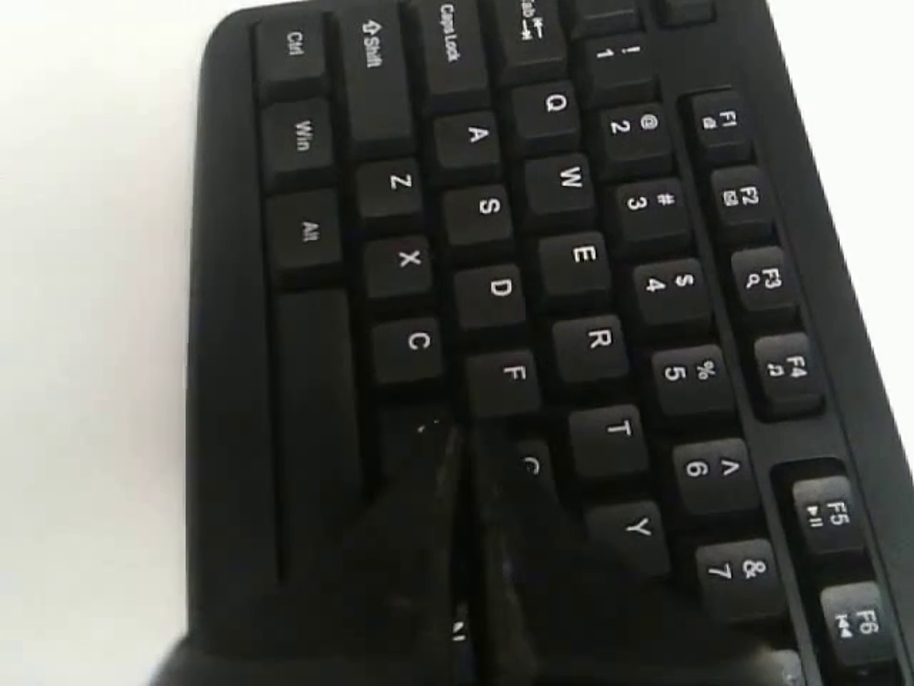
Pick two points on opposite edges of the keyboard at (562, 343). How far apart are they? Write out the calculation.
Real span ≈ 14.6 cm
Opposite edges: (190, 343), (867, 343)
Span in the image = 867 − 190 = 677 px
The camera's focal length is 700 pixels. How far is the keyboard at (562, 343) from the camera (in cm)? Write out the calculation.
Distance from the camera = focal length × real span / span in the image = 700 × 14.6 / 677 = 15.1 cm
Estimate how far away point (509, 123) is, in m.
0.164
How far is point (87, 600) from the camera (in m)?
0.154
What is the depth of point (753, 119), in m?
0.163
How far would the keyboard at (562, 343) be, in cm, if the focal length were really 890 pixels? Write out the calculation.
Distance from the camera = focal length × real span / span in the image = 890 × 14.6 / 677 = 19.2 cm
